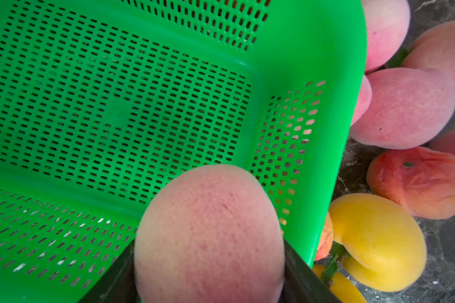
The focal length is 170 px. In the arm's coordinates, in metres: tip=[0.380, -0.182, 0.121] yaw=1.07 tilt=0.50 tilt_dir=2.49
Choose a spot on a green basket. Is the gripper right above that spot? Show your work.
Green basket: pixel (122, 113)
Going straight down, the gripper lands at: (207, 246)
Error right in the picture ≈ -0.086 m
Error up in the picture ≈ 0.091 m
Picture right, in the arm's axes = (cos(yaw), sin(yaw)) = (cos(1.07), sin(1.07)) = (0.480, 0.877)
Picture up, in the arm's axes = (-sin(yaw), cos(yaw)) = (-0.877, 0.480)
Move = error right × picture right + error up × picture up = -0.086 × (0.480, 0.877) + 0.091 × (-0.877, 0.480) = (-0.121, -0.032) m
Goal = tip + move = (0.380, -0.182) + (-0.121, -0.032) = (0.259, -0.214) m
Distance to move = √((-0.121)² + (-0.032)²) = 0.125 m
Lined up (within 0.02 m)? 0.125 ≥ 0.02, so no
